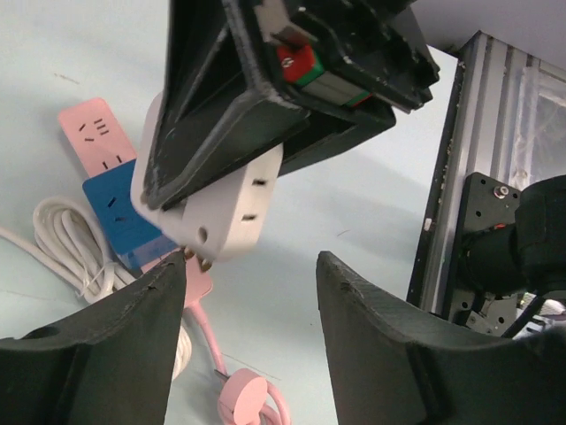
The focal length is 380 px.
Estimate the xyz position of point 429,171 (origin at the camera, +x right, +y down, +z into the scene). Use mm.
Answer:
(160, -45, 431)

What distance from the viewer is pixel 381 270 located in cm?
37.9

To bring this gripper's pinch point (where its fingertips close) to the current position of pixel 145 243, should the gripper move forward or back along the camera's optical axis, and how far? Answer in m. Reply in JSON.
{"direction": "forward", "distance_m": 0.097}

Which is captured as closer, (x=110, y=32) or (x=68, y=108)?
(x=68, y=108)

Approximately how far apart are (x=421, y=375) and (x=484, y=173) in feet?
1.409

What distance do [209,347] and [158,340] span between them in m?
0.213

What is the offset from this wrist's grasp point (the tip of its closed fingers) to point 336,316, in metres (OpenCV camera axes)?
(0.028, 0.011, -0.036)

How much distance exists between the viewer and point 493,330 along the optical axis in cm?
37.1

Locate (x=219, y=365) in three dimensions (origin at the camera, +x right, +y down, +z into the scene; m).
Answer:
(-0.051, 0.121, 0.298)

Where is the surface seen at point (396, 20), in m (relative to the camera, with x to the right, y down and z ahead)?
(0.032, -0.055, 0.112)

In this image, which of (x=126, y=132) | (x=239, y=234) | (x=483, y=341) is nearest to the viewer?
(x=483, y=341)

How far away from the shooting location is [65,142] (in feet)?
1.111

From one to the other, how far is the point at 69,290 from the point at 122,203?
0.365 feet

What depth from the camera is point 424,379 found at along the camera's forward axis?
0.188 ft

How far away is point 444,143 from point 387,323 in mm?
416

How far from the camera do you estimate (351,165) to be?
1.340 feet

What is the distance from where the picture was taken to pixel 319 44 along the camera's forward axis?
0.285 ft

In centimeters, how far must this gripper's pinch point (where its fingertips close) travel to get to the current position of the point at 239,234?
2.1

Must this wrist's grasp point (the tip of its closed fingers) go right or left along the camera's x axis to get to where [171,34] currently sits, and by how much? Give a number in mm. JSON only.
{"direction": "left", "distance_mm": 25}

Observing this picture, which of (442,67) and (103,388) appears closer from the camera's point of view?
(103,388)

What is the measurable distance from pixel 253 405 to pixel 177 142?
8.52 inches

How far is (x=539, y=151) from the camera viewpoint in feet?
1.554

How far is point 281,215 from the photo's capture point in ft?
1.215

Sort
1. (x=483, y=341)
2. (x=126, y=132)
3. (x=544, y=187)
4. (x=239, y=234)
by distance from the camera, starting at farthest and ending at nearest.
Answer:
(x=126, y=132) > (x=544, y=187) > (x=239, y=234) > (x=483, y=341)

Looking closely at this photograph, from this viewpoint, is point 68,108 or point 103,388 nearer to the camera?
point 103,388

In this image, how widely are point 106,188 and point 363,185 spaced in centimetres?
25.5

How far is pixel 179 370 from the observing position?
11.41 inches
